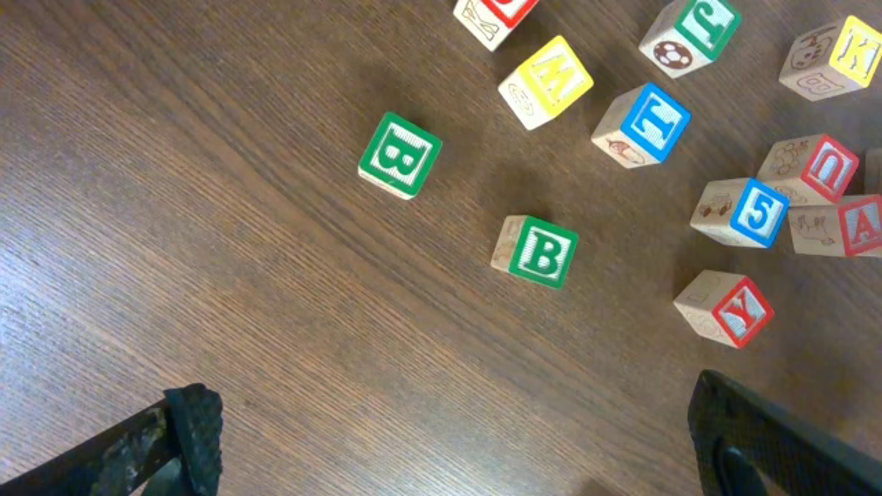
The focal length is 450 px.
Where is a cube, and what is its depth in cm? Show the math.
Position in the image: (644, 121)
Edge pixels: (611, 107), (673, 148)
Size in the image = √((673 - 611)² + (148 - 107)²) = 74 px
True size ≈ 3.9 cm
Depth = focal length · true size / size in the image = 450 · 3.9 / 74 = 23.7 cm
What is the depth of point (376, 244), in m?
0.236
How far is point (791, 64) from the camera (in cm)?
26.7
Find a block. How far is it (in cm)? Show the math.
Position in the image: (549, 81)
Edge pixels: (512, 111), (577, 59)
Size in the image = √((577 - 512)² + (111 - 59)²) = 83 px
True size ≈ 4.0 cm
Depth = focal length · true size / size in the image = 450 · 4.0 / 83 = 21.7 cm
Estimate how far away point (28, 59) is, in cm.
20.3
